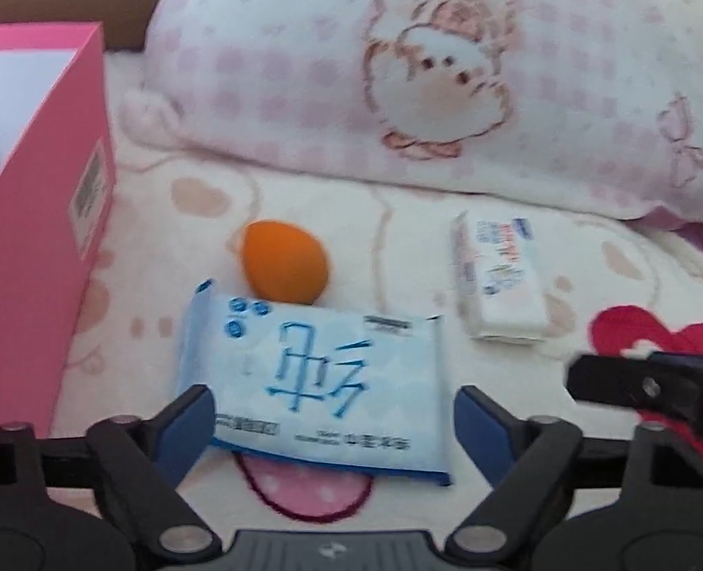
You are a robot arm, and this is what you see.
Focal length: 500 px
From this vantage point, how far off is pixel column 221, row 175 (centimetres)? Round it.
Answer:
29 cm.
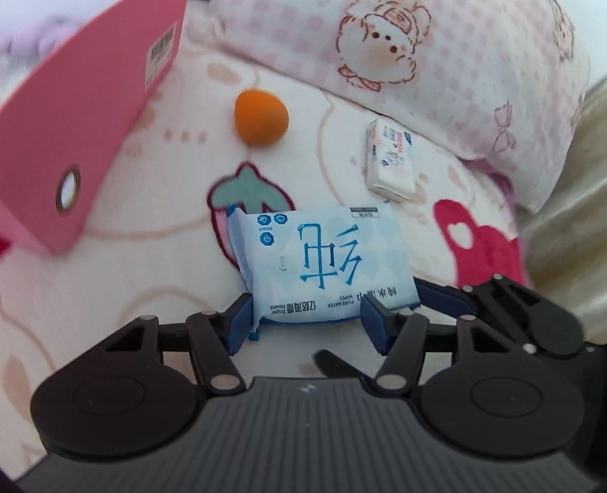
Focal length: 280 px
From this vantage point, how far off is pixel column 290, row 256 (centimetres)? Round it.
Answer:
16 cm.
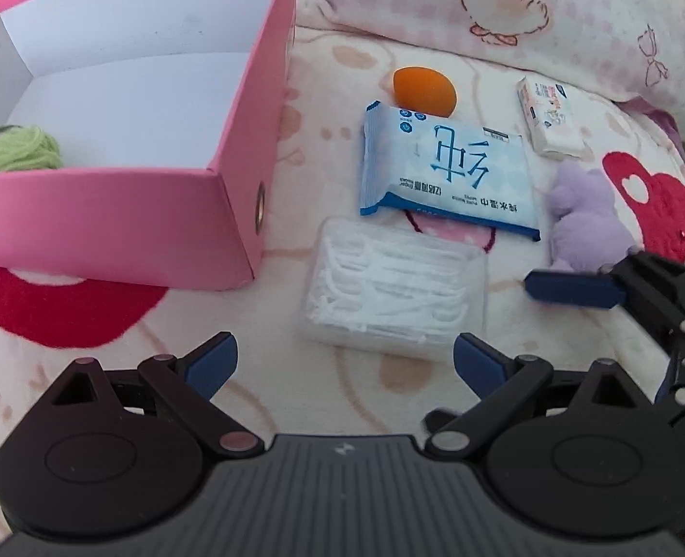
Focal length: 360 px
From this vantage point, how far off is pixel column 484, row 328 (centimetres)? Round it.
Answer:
18 cm.
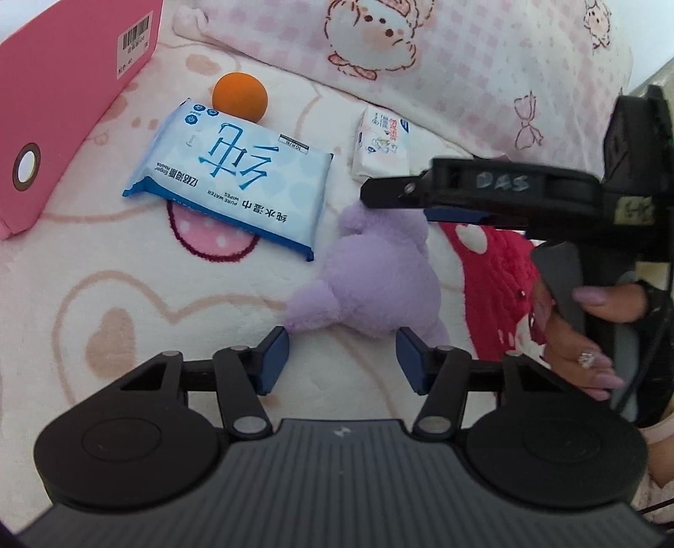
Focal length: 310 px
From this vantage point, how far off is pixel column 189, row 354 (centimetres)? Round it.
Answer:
13 cm.
